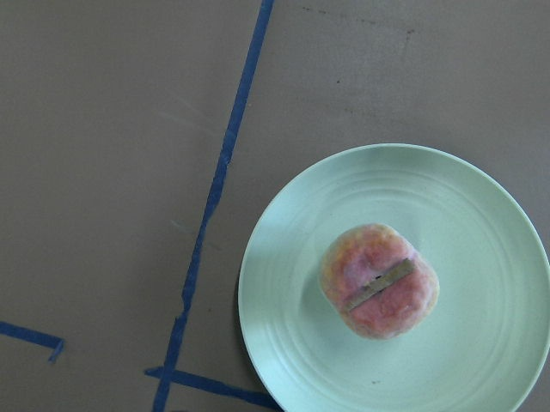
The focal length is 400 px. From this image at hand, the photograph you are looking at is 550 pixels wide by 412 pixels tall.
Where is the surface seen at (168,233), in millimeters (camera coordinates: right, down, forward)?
(-90, 24, 332)

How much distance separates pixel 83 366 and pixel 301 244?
205 millimetres

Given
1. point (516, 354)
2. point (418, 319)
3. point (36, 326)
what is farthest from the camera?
point (36, 326)

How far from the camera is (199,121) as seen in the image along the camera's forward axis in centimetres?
34.0

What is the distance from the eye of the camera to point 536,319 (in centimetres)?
29.0

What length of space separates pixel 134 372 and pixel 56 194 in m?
0.164

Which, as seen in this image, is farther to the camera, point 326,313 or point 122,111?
point 122,111

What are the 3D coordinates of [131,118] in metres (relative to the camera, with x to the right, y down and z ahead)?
(-0.125, -0.075, 0.343)

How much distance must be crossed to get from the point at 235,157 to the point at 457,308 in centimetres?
21.5

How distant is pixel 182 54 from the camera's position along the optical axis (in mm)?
347

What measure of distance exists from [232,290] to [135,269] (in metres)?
0.083

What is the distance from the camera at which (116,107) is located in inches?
13.58

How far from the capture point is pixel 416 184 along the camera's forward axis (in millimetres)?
315

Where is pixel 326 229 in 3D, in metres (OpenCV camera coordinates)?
(0.041, 0.020, 0.319)

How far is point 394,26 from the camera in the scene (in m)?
0.340

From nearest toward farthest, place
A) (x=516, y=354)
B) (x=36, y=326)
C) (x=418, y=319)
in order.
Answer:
(x=418, y=319) < (x=516, y=354) < (x=36, y=326)

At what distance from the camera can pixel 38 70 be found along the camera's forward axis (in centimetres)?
35.2

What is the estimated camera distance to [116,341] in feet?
1.069

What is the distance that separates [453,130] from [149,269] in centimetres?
27.7

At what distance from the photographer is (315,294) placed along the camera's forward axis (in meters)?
0.315

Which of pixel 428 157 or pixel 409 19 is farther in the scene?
pixel 409 19

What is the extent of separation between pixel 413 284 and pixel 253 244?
11.6 cm

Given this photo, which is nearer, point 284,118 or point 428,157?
point 428,157
